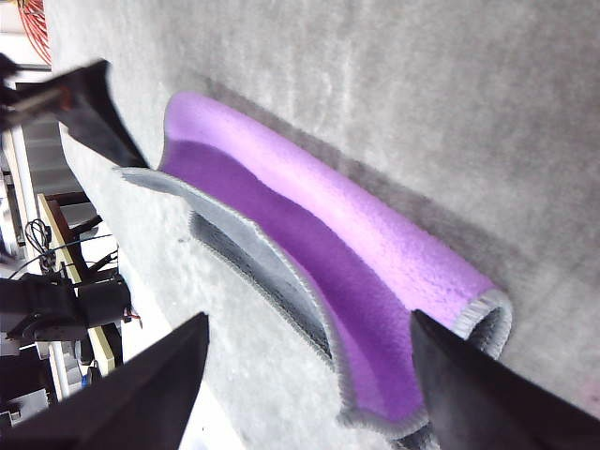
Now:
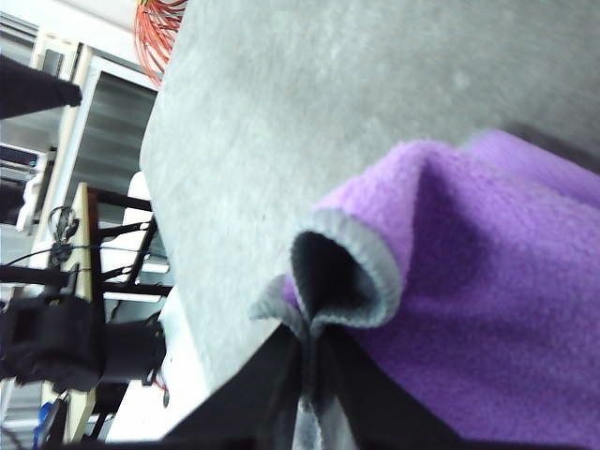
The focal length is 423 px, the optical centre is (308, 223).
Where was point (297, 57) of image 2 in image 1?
[115, 46]
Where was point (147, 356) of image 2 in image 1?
[118, 301]
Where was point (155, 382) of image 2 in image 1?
[131, 315]
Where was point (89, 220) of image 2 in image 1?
[58, 225]
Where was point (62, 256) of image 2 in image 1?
[49, 261]
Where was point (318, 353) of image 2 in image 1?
on the gripper
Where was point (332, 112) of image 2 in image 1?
[143, 84]
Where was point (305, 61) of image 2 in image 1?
[119, 48]
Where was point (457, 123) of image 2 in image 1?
[187, 76]
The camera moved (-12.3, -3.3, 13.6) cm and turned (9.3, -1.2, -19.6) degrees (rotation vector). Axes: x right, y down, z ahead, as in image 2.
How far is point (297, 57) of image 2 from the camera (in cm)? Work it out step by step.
Same point in image 1: (115, 46)
Lens distortion: small
Corrected for the turn = (115, 46) rotated by (-9.3, 1.2, 19.6) degrees = (191, 74)
Shift in x = 191 - 297 = -106 px
Pixels from centre = 191 - 308 = -117 px
Depth = (focal length * move right - pixels from centre * move ahead) / shift = (423 * (-12.3) - (-117) * 13.6) / (-106) = (-5202.9 - (-1591.2)) / (-106) = -3611.7 / (-106) = 34.1 cm
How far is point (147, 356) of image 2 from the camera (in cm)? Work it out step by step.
Same point in image 1: (118, 301)
Lens distortion: small
Corrected for the turn = (118, 301) rotated by (-9.3, 1.2, 19.6) degrees = (96, 302)
Shift in y = 302 - 356 = -54 px
Pixels from centre = 302 - 223 = 79 px
Depth = (focal length * move down - pixels from centre * move ahead) / shift = (423 * (-3.3) - 79 * 13.6) / (-54) = (-1395.9 - 1074.4) / (-54) = -2470.3 / (-54) = 45.7 cm
